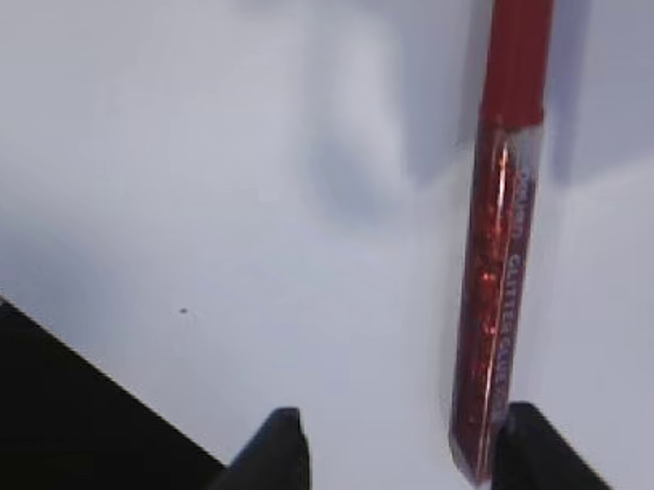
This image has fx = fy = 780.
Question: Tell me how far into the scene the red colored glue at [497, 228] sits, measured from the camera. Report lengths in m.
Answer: About 0.177 meters.

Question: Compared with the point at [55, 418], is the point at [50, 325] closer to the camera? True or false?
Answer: True.

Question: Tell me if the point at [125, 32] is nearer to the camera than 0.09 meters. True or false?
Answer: False.

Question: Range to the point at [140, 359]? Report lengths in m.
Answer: About 0.234 meters.

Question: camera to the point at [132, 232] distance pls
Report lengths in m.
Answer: About 0.217 meters.

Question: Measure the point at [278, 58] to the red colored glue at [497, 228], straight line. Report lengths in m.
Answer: About 0.065 meters.

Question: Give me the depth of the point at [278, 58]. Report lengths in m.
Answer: About 0.189 meters.

